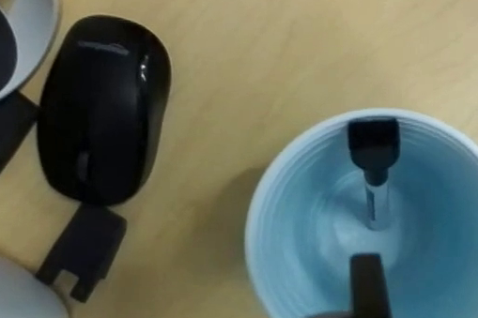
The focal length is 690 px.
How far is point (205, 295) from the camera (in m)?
0.369
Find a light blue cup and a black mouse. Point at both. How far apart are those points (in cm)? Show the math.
Light blue cup: pixel (446, 246), depth ≈ 32.4 cm
Black mouse: pixel (104, 98), depth ≈ 33.8 cm
Offset across the image ≈ 18.1 cm
Depth offset = 33.8 - 32.4 = 1.4 cm
Straight-line distance = √(offset across the image² + depth offset²) = √(18.1² + 1.4²) = 18.2 cm
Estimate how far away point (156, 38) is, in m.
0.347
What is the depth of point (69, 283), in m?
0.372
